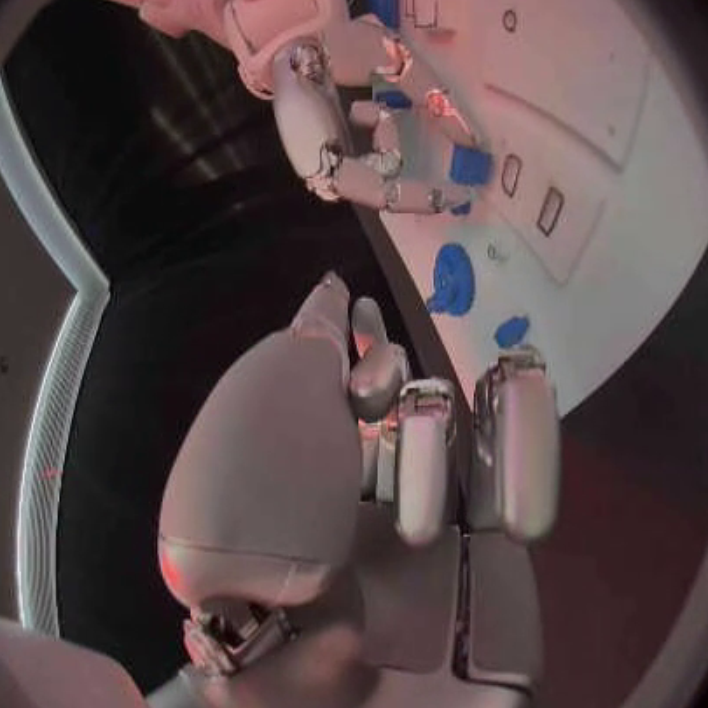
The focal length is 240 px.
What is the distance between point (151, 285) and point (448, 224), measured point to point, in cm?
Close to 149.3 centimeters.
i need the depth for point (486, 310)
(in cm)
Maybe 19.5 centimeters.
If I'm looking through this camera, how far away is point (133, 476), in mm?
That's 608 millimeters.
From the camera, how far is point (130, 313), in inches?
37.1 inches, roughly.
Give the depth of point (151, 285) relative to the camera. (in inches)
That's 39.9 inches.
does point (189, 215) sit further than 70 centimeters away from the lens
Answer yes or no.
Yes.
